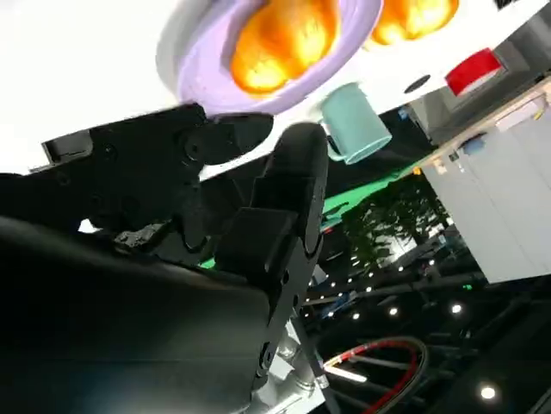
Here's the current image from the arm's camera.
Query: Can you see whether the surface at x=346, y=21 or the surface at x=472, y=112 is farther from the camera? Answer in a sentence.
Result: Ranking the surface at x=346, y=21 and the surface at x=472, y=112 by depth, the farther comes out as the surface at x=472, y=112.
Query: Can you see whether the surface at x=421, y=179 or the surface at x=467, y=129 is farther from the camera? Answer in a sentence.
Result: Ranking the surface at x=421, y=179 and the surface at x=467, y=129 by depth, the farther comes out as the surface at x=421, y=179.
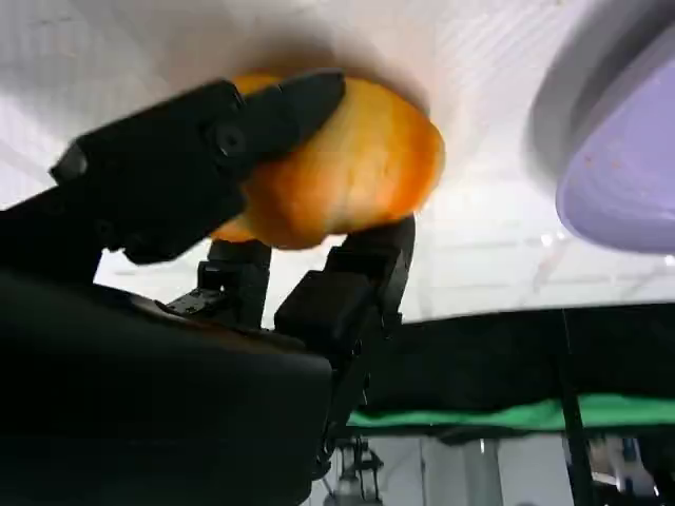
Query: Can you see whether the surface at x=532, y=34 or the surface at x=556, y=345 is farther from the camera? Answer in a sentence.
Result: Ranking the surface at x=532, y=34 and the surface at x=556, y=345 by depth, the farther comes out as the surface at x=556, y=345.
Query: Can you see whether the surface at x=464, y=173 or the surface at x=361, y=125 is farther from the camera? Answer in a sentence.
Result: Ranking the surface at x=464, y=173 and the surface at x=361, y=125 by depth, the farther comes out as the surface at x=464, y=173.
